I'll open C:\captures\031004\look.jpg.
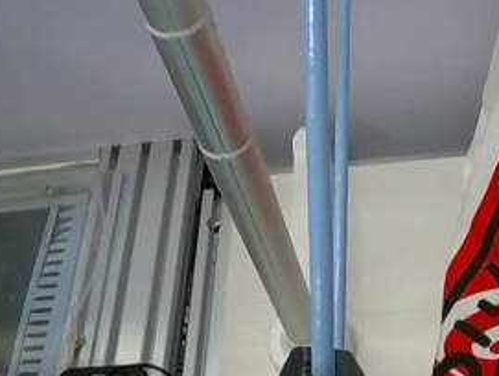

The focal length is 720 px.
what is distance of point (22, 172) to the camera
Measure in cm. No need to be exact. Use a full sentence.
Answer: In camera coordinates, point (22, 172) has a depth of 69 cm.
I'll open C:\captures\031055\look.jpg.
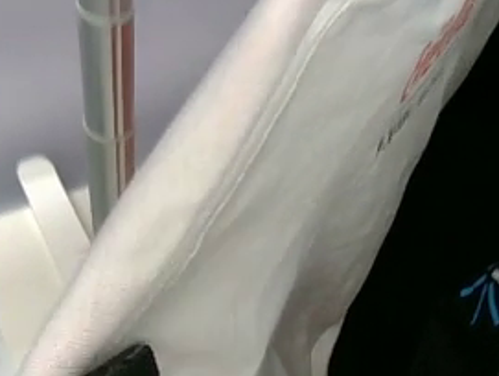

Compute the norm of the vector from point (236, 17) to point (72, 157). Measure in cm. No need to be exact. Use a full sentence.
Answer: Measured point to point, point (236, 17) and point (72, 157) are 19 cm apart.
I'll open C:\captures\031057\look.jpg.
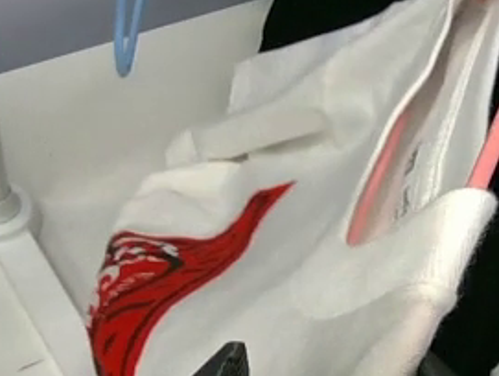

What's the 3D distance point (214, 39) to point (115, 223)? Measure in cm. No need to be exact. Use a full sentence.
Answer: The vector from point (214, 39) to point (115, 223) has a length of 25 cm.
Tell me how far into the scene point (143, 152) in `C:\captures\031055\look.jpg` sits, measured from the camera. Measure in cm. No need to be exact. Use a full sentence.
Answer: The photo places point (143, 152) in `C:\captures\031055\look.jpg` at a depth of 69 cm.
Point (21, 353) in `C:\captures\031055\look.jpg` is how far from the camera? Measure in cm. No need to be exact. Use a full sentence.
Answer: Looking through the camera, point (21, 353) in `C:\captures\031055\look.jpg` is about 54 cm away.
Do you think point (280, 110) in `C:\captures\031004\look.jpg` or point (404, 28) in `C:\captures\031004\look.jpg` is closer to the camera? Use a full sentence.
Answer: Depth-wise, of point (280, 110) in `C:\captures\031004\look.jpg` and point (404, 28) in `C:\captures\031004\look.jpg`, the nearer is point (404, 28) in `C:\captures\031004\look.jpg`.
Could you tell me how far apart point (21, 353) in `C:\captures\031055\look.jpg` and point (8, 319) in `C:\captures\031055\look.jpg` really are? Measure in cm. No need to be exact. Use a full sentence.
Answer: Measured in 3D, the distance from point (21, 353) in `C:\captures\031055\look.jpg` to point (8, 319) in `C:\captures\031055\look.jpg` is 3 cm.
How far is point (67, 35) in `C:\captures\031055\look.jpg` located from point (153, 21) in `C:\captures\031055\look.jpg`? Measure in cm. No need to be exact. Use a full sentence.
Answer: The actual distance between point (67, 35) in `C:\captures\031055\look.jpg` and point (153, 21) in `C:\captures\031055\look.jpg` is close to 7 cm.
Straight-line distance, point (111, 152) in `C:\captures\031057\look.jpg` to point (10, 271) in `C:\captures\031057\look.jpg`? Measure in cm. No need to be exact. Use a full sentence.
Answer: The distance separating point (111, 152) in `C:\captures\031057\look.jpg` and point (10, 271) in `C:\captures\031057\look.jpg` is roughly 15 cm.
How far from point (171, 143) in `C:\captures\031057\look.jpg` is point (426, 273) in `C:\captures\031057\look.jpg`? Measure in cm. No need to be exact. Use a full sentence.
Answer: Between point (426, 273) in `C:\captures\031057\look.jpg` and point (171, 143) in `C:\captures\031057\look.jpg`, the distance is 52 cm.
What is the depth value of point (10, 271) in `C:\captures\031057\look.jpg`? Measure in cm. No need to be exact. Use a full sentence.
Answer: Along the camera's viewing axis, point (10, 271) in `C:\captures\031057\look.jpg` is 55 cm out.
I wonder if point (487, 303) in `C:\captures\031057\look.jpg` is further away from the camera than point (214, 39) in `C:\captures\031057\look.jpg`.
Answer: No.
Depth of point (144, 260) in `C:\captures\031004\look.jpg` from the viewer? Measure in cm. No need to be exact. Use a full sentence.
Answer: Point (144, 260) in `C:\captures\031004\look.jpg` is at a depth of 60 cm.
